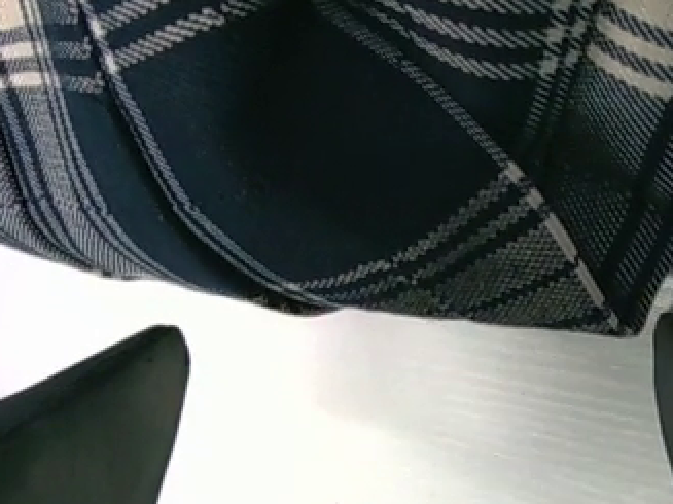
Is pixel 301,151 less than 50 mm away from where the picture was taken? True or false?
false
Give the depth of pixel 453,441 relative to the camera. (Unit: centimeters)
about 18.9 cm
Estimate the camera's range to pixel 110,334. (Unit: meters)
about 0.279 m
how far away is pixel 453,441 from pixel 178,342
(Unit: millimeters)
about 72 mm
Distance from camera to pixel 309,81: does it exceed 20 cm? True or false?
false
